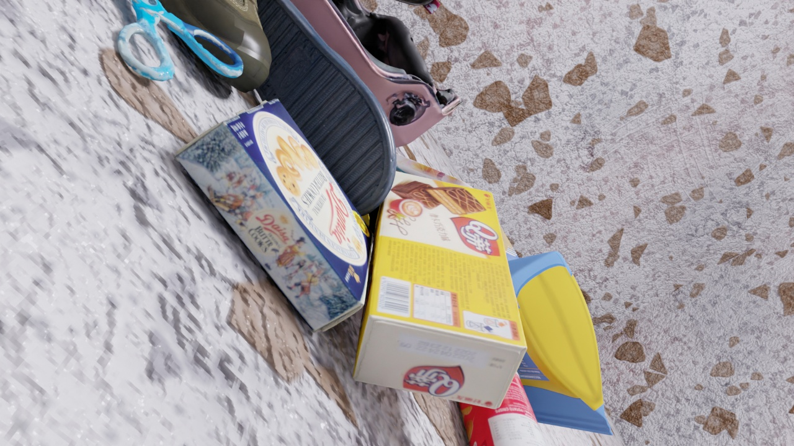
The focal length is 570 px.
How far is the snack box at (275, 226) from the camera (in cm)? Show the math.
Opposite edges: (217, 124), (361, 307)
Real size ≈ 17.0 cm
Size in pixels = √((361 − 217)² + (307 − 124)²) = 233 px
Depth = focal length × real size ÷ size in pixels = 570 × 17.0 ÷ 233 = 41.6 cm
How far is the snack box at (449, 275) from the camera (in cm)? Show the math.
Opposite edges: (467, 187), (434, 396)
Real size ≈ 17.8 cm
Size in pixels = √((467 − 434)² + (396 − 187)²) = 212 px
Depth = focal length × real size ÷ size in pixels = 570 × 17.8 ÷ 212 = 47.9 cm
